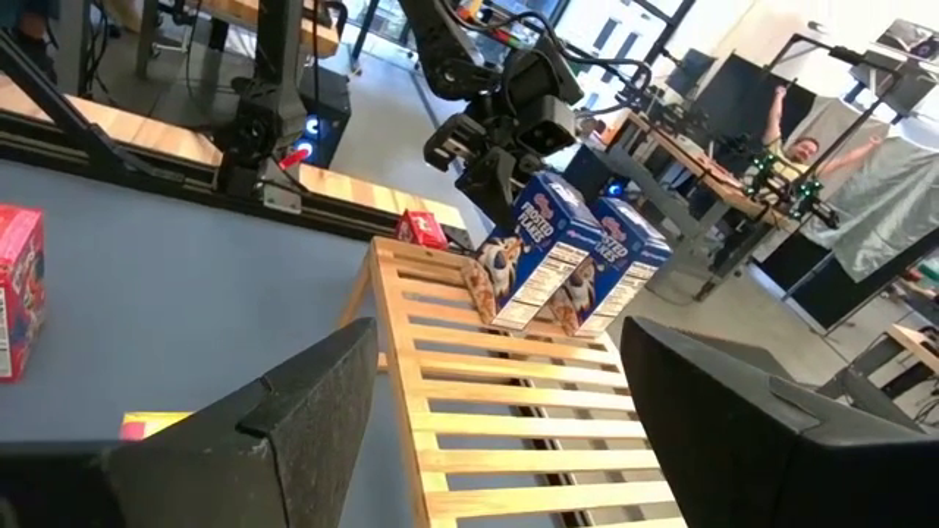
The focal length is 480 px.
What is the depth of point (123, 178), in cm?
59.0
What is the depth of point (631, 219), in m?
0.44
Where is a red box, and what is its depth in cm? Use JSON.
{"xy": [418, 229], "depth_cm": 60.0}
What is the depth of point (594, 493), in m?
0.34
